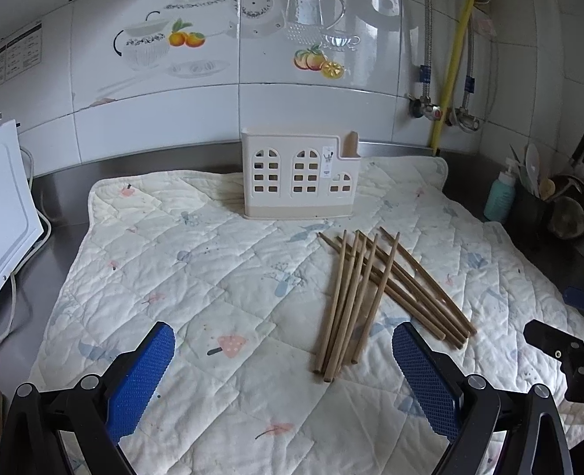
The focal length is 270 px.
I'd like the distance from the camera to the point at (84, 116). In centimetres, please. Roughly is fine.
about 36 centimetres
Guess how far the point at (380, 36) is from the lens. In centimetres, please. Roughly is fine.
about 42 centimetres
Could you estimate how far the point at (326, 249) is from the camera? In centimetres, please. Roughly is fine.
about 38 centimetres
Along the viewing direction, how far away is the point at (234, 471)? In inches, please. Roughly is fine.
about 5 inches
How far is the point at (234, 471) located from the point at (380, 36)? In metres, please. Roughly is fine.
about 0.68 metres
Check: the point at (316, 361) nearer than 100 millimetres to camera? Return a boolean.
false
